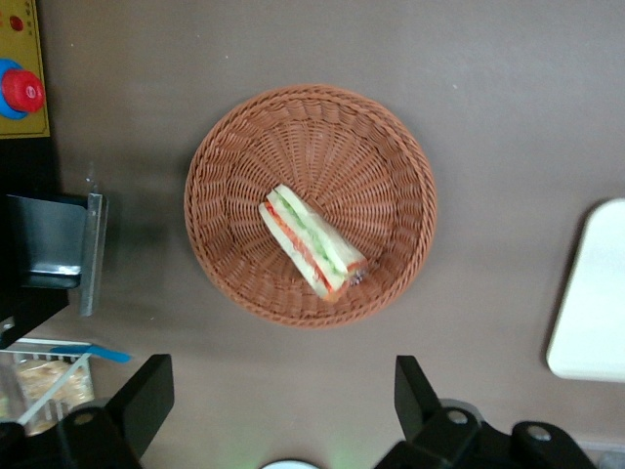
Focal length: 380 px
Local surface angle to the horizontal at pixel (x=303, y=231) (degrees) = 45
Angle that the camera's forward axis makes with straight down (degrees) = 19
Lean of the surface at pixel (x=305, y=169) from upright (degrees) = 88
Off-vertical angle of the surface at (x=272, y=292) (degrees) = 34
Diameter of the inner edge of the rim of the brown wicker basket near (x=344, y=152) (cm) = 27
